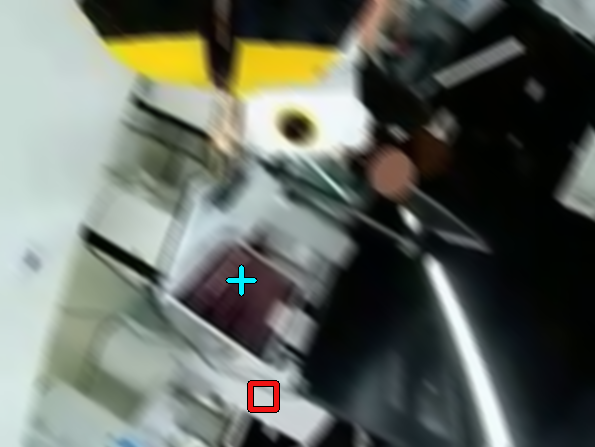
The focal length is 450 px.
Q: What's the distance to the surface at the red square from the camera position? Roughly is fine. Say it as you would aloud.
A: four hundred seventy-two centimetres
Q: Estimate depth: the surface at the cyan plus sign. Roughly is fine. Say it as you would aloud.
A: ninety-nine centimetres
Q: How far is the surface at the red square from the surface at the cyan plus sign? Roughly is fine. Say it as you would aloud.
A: four hundred fourteen centimetres
